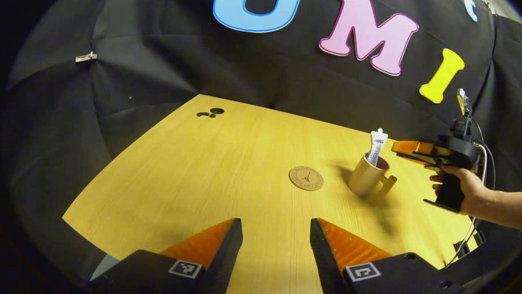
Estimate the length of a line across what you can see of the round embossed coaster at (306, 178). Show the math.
Actual size ≈ 9.2 cm
Edges: (289, 171), (322, 185)
Size in the image = √((322 − 289)² + (185 − 171)²) = 36 px
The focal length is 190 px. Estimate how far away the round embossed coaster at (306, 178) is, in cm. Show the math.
Depth = focal length × actual size ÷ size in the image = 190 × 9.2 ÷ 36 = 48.6 cm
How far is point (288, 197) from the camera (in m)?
0.393
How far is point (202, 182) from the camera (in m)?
0.366
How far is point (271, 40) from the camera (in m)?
0.586
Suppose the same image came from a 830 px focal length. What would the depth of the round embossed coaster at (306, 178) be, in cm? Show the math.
Depth = focal length × actual size ÷ size in the image = 830 × 9.2 ÷ 36 = 212.1 cm
